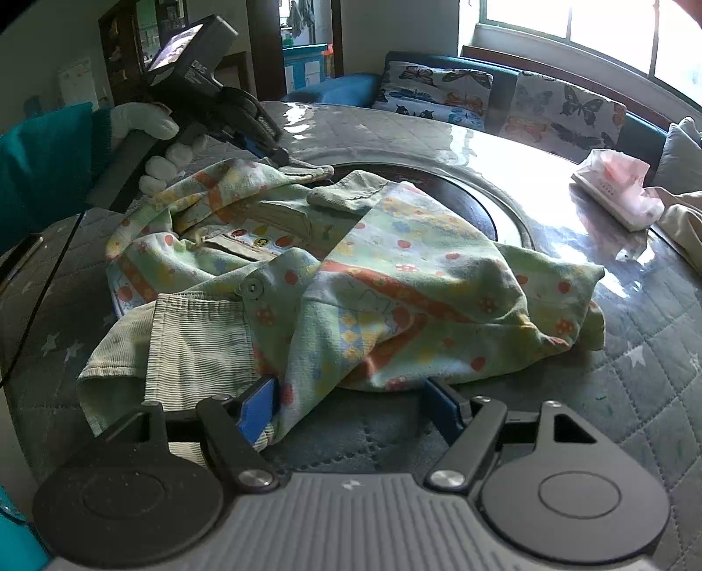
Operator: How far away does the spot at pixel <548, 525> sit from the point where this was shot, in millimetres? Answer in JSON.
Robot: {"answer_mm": 38}
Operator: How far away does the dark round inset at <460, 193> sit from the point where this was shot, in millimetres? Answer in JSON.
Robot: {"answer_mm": 314}
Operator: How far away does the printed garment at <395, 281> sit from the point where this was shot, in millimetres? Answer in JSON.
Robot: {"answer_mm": 174}
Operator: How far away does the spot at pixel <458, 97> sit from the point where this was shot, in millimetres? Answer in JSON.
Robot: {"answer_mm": 1380}
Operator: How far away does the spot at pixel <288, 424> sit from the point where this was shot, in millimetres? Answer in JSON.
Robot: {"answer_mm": 144}
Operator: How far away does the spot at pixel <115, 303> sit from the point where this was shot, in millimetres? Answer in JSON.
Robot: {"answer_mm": 203}
